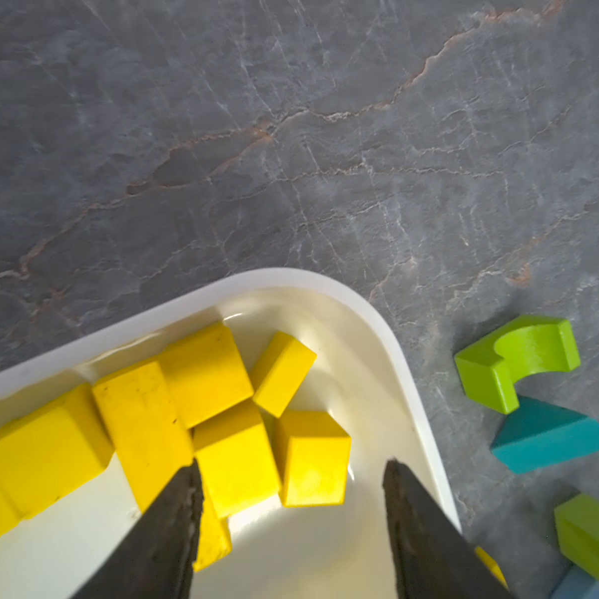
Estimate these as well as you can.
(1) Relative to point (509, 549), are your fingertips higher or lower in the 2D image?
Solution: higher
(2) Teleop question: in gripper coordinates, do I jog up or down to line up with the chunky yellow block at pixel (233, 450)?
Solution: down
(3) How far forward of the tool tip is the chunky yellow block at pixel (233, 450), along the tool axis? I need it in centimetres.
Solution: 3.5
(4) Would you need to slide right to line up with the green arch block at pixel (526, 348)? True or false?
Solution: true
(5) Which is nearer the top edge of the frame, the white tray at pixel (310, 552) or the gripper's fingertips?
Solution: the gripper's fingertips
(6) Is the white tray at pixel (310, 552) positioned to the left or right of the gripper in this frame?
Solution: right
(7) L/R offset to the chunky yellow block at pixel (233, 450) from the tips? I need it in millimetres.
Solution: left by 22
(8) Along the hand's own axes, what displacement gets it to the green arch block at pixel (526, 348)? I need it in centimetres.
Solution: right by 14.3, down by 2.9, forward by 10.3
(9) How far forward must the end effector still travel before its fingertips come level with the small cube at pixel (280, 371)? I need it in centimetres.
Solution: 5.2
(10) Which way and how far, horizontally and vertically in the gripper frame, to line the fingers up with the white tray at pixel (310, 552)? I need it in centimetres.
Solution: right by 1.3, down by 10.8
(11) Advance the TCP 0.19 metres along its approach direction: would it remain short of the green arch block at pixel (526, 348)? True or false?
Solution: false
